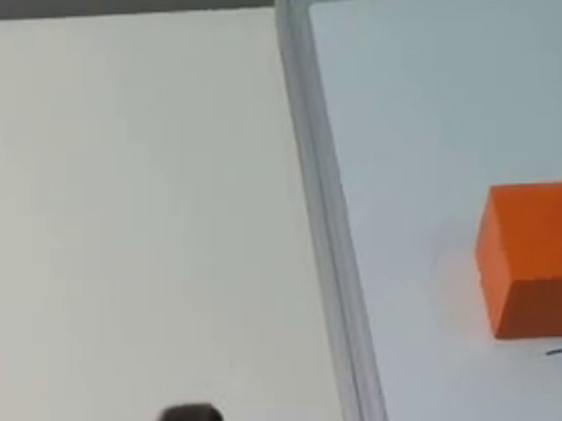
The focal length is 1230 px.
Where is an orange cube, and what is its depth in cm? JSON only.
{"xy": [550, 260], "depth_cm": 52.1}
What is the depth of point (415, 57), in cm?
67.0
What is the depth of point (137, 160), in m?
0.63
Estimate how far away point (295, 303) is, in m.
0.57
